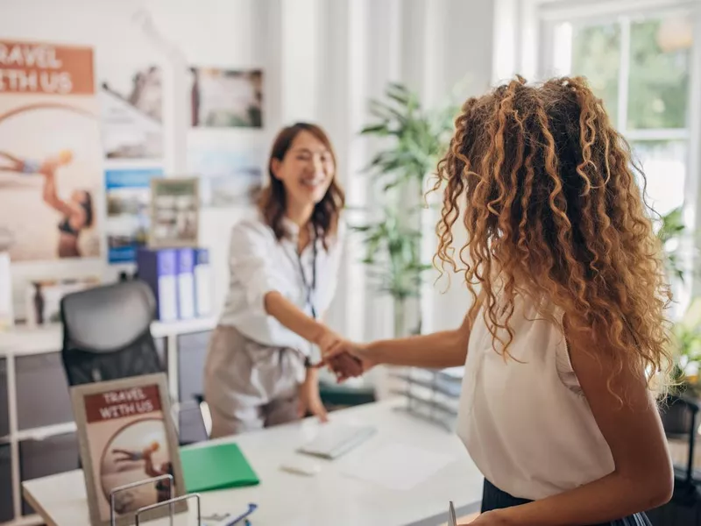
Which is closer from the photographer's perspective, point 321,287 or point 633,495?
point 633,495

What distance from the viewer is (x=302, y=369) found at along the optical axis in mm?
2627

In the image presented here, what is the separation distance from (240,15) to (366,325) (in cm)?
174

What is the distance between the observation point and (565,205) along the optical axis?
1.24m

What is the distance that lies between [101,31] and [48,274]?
115 cm

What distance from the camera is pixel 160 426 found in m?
1.73

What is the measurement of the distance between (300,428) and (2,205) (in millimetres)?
1955

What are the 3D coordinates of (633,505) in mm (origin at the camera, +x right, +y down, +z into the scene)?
(450, 385, 1256)

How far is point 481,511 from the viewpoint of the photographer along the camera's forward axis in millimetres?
1644

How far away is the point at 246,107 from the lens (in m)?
4.12

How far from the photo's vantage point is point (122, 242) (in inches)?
150

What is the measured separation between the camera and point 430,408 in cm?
238

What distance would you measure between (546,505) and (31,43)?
3095 mm

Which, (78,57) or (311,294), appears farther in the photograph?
(78,57)

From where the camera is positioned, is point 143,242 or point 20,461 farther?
point 143,242

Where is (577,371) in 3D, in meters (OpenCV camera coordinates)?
(0.37, 0.17, 1.28)

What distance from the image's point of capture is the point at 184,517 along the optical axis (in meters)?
1.68

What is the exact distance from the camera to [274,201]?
2631 mm

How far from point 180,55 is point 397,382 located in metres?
1.95

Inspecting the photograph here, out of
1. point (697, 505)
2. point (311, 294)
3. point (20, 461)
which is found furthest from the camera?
point (20, 461)

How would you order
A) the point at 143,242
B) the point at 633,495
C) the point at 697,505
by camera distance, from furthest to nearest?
1. the point at 143,242
2. the point at 697,505
3. the point at 633,495

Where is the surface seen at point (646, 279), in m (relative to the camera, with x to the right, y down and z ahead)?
(0.49, 0.03, 1.31)

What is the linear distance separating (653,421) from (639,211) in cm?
34
